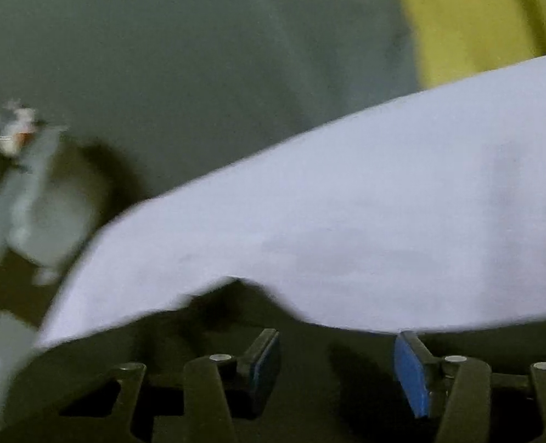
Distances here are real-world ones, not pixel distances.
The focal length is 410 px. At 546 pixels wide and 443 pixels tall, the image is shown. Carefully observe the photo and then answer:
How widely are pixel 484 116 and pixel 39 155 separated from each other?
1440mm

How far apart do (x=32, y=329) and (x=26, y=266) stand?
0.25m

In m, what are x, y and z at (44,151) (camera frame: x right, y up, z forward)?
(-0.836, 0.257, 1.287)

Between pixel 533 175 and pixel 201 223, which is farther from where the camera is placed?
pixel 201 223

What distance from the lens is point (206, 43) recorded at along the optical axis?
39.52 inches

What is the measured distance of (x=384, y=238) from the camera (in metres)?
0.26

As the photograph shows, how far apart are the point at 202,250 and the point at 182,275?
0.03 m

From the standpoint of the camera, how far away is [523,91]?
0.25 meters

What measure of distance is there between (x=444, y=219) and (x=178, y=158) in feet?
4.29

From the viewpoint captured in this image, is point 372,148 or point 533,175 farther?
point 372,148

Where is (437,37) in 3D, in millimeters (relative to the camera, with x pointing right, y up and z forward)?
(318, 383, 715)

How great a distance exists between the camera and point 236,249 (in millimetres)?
373

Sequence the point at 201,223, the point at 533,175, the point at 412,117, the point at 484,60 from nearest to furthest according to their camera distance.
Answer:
the point at 533,175 → the point at 412,117 → the point at 201,223 → the point at 484,60

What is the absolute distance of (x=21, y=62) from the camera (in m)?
1.27

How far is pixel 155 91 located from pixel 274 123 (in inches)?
15.93

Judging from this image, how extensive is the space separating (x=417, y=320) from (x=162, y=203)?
0.47 metres

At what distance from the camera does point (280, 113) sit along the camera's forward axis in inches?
43.95

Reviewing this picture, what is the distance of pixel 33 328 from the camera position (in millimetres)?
1382

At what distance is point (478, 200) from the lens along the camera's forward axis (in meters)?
0.22

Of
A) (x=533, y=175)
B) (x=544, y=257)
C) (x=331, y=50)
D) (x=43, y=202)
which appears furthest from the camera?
(x=43, y=202)

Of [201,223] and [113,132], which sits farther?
[113,132]

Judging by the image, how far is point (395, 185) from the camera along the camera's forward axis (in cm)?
28.2

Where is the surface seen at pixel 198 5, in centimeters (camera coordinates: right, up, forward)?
(-20.5, 54.3, 91.2)
